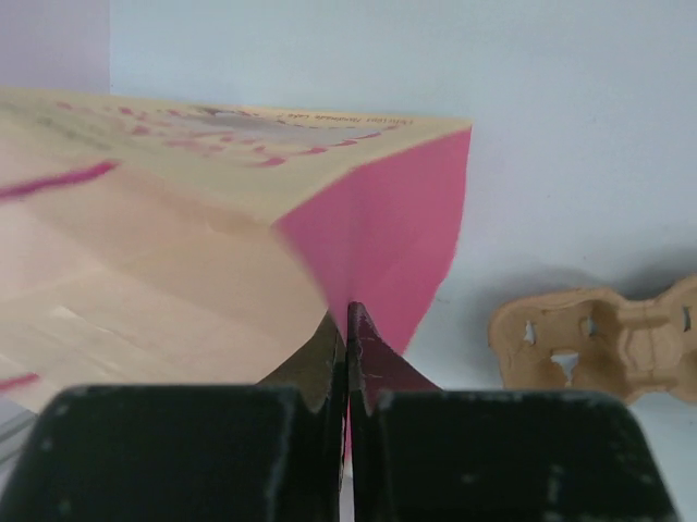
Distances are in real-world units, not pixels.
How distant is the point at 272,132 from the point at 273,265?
11.7 cm

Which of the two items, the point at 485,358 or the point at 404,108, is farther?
the point at 485,358

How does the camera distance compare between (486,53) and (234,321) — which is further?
(234,321)

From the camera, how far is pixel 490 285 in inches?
14.26

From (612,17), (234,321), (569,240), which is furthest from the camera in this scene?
(234,321)

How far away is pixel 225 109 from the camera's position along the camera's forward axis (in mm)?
399

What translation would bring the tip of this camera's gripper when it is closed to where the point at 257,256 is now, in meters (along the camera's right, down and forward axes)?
(-0.081, -0.025, 0.223)

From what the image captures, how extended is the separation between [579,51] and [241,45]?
274 mm

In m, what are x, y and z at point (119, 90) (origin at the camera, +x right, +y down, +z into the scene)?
(-0.241, -0.180, 0.436)

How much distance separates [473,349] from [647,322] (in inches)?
5.44

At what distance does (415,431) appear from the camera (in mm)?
33

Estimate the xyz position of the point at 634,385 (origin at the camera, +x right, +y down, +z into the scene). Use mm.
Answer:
(206, 88, 307)

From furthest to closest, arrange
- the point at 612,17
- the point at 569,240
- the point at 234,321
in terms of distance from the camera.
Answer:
1. the point at 234,321
2. the point at 569,240
3. the point at 612,17

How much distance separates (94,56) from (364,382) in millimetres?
474

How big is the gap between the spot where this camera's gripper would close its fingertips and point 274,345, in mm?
230

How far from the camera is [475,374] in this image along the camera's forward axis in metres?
0.391

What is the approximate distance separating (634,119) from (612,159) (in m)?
0.029

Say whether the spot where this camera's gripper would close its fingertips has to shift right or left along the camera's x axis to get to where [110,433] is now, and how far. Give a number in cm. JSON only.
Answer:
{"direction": "left", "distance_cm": 1.7}

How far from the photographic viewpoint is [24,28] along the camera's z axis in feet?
1.154

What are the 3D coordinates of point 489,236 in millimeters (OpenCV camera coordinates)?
(113, -23, 351)

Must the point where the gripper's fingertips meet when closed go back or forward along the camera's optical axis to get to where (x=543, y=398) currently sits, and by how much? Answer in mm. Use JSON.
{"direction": "back", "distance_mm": 115}

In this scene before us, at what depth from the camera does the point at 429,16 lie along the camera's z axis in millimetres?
318

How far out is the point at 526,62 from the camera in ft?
1.002

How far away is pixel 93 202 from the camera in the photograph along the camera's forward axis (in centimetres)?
37.8

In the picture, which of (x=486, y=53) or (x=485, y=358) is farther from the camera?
(x=485, y=358)

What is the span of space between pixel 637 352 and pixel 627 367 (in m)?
0.014

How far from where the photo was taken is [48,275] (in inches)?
15.33
